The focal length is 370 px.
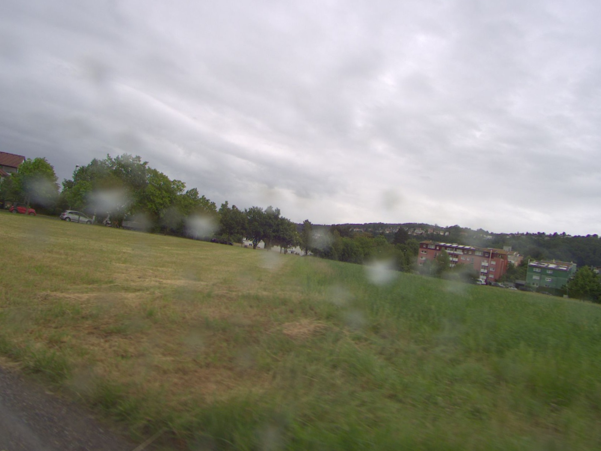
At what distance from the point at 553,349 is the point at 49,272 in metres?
9.11

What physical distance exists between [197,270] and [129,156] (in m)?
48.2

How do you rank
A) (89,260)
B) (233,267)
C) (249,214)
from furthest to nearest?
(249,214), (233,267), (89,260)

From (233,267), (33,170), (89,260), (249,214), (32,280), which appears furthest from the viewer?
(249,214)

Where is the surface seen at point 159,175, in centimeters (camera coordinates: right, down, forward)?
(-2193, -740, 5713)

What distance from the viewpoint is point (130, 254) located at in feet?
47.7

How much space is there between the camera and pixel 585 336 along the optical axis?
732 cm

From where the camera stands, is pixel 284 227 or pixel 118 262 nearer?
pixel 118 262

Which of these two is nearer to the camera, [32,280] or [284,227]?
[32,280]

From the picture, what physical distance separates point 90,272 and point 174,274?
2684 millimetres

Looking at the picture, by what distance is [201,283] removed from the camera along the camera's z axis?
29.7 ft

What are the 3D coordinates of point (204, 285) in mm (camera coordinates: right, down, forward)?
(-2324, 1379, 8812)

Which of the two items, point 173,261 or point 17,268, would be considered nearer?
point 17,268

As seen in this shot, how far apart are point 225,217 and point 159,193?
1527 cm

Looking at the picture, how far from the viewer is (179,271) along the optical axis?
1113cm

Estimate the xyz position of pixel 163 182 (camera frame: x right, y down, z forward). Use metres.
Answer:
(-20.96, -6.27, 56.20)

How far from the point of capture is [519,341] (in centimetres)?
539

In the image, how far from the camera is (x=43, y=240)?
14.6 m

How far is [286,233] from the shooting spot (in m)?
74.4

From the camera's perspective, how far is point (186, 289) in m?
7.50

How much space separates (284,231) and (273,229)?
8.39ft

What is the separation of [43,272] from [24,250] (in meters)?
4.06

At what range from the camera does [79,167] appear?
6348 centimetres
